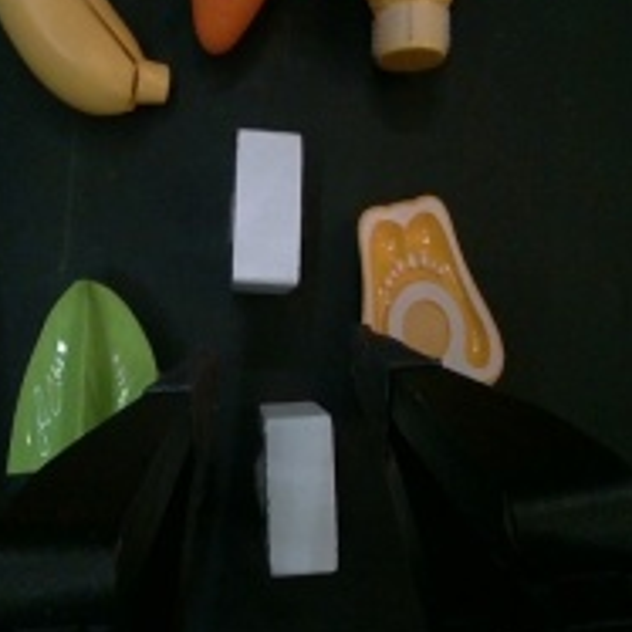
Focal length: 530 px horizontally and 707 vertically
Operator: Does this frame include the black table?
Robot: Yes
